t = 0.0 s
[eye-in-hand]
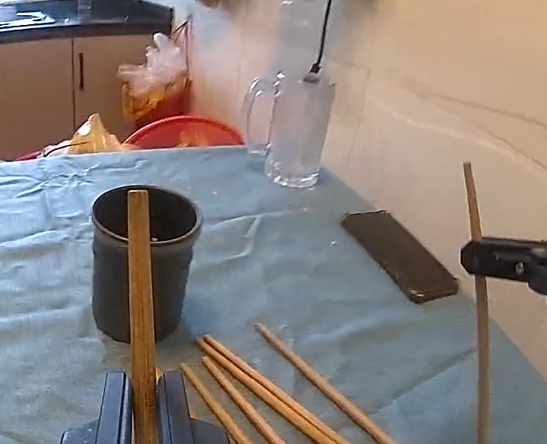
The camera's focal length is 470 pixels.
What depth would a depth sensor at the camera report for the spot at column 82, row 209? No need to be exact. 50 cm
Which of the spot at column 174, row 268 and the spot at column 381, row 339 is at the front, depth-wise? The spot at column 174, row 268
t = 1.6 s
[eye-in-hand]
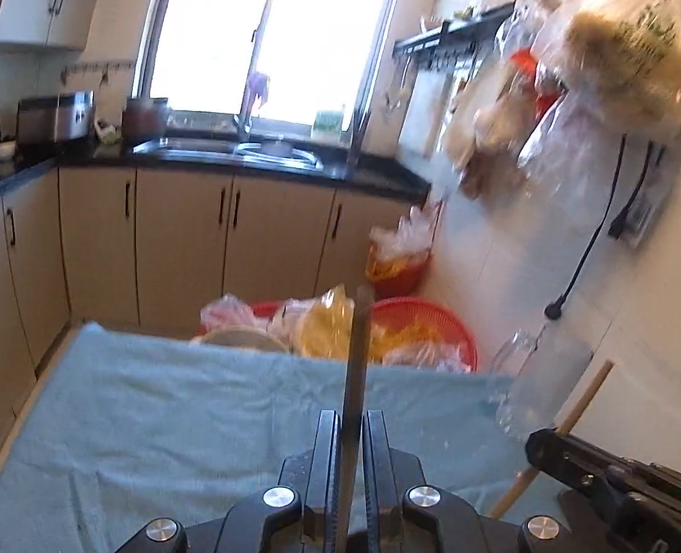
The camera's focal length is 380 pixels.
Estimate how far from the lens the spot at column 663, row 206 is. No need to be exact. 44 cm
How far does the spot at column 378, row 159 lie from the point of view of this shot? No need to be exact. 180 cm
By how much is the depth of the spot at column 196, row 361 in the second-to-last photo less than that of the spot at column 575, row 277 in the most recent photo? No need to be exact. 27 cm
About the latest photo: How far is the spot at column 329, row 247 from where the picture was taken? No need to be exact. 144 cm
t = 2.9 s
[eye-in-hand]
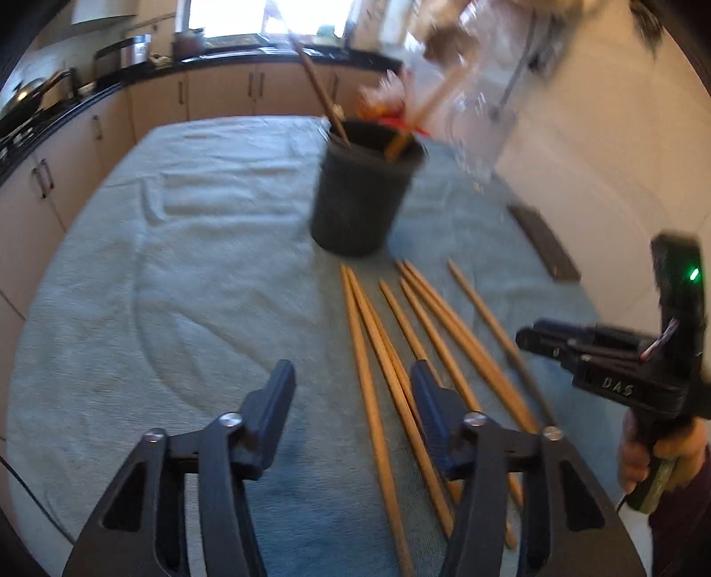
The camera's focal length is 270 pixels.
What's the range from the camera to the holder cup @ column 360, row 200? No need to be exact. 19 cm
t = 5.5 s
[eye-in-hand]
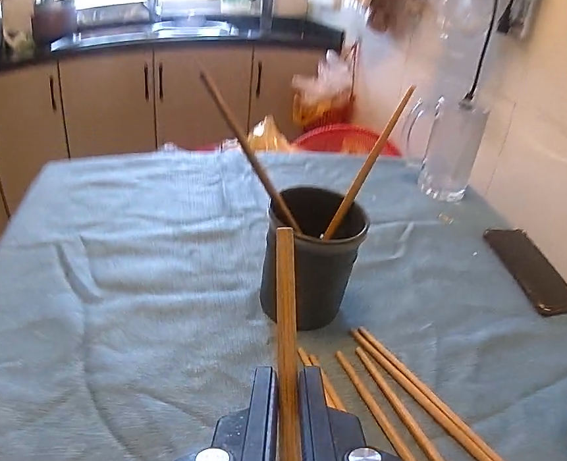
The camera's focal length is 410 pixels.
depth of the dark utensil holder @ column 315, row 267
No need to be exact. 31 cm
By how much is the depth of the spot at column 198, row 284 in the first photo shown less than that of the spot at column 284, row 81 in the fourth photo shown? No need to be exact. 107 cm
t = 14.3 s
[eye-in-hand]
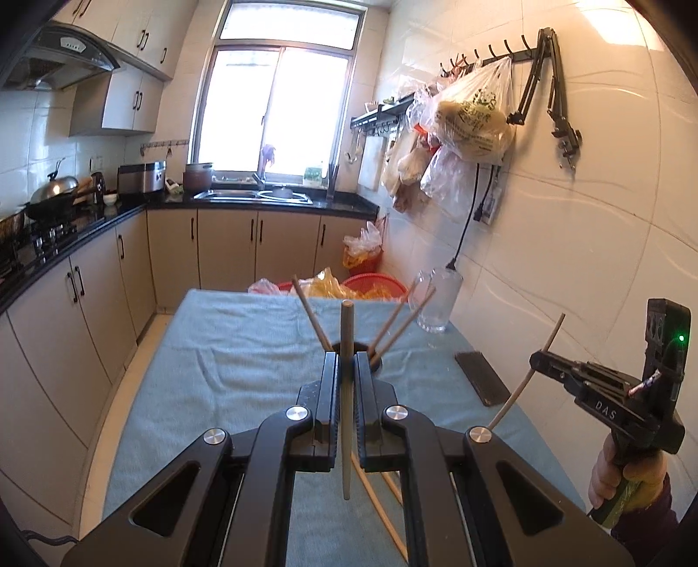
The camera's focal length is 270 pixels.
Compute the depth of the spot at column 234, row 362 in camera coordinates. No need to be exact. 44 cm
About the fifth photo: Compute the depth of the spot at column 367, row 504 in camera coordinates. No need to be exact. 26 cm
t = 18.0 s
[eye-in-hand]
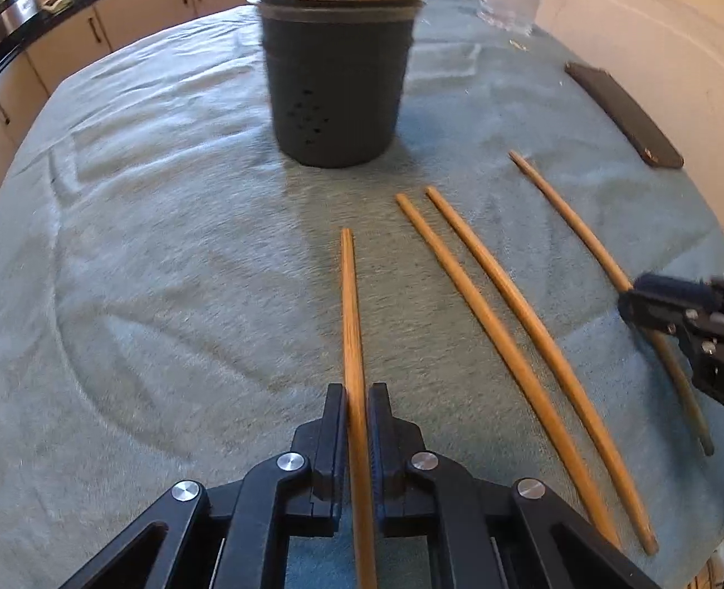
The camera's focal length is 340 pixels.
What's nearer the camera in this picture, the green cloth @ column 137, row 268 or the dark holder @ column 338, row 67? The dark holder
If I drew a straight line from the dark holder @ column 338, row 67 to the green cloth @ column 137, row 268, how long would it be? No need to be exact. 14 cm
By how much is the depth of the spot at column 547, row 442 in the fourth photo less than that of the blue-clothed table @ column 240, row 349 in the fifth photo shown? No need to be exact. 22 cm
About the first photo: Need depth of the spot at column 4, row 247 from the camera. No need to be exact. 41 cm
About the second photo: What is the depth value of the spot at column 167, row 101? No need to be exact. 144 cm
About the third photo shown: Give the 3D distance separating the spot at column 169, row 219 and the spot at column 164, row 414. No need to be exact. 19 cm
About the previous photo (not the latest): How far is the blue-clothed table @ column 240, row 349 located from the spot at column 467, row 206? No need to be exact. 76 cm
